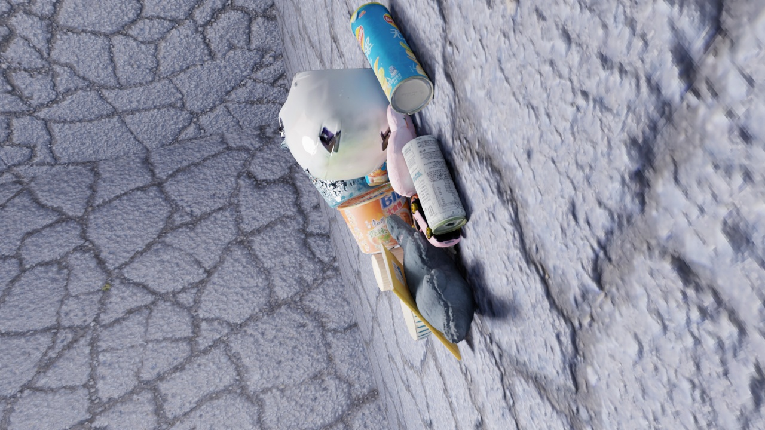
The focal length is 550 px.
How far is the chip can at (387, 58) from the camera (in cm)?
87.2
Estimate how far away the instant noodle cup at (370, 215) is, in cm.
115.1
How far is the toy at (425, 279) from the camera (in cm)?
89.8
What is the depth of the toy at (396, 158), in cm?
93.2
